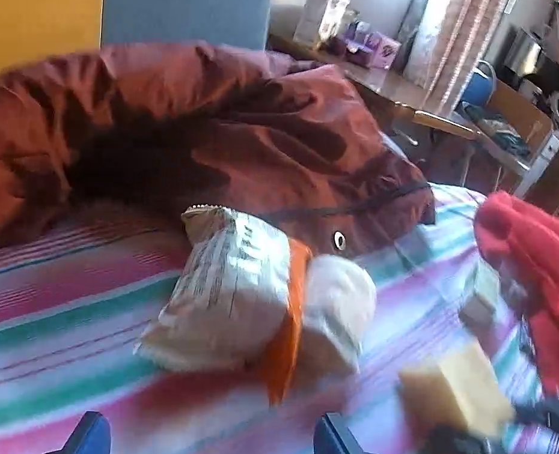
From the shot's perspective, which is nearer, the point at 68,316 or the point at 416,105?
the point at 68,316

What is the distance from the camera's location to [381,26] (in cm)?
128.1

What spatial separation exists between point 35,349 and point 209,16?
764mm

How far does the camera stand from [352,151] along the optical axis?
0.318 metres

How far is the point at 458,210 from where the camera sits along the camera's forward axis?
505mm

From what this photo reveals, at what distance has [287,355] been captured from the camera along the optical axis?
181 millimetres

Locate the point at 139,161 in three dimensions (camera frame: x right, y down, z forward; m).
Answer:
(-0.100, -0.052, 0.257)

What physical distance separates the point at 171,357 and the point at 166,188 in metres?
0.134

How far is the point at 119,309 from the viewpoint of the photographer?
7.75 inches

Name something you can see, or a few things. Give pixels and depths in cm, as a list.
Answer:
- sponge [457,388]: 19.0 cm

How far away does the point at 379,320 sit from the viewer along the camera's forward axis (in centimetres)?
26.9

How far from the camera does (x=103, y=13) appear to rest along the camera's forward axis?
1.903 ft

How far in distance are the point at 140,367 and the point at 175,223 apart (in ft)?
0.367

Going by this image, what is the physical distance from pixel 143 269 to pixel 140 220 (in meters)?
0.050

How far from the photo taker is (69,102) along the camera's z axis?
0.638 ft

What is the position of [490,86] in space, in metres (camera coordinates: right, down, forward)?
(1.144, -0.820, 1.665)

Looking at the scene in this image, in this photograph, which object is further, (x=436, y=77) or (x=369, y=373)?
(x=436, y=77)

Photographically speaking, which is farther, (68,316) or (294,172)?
(294,172)
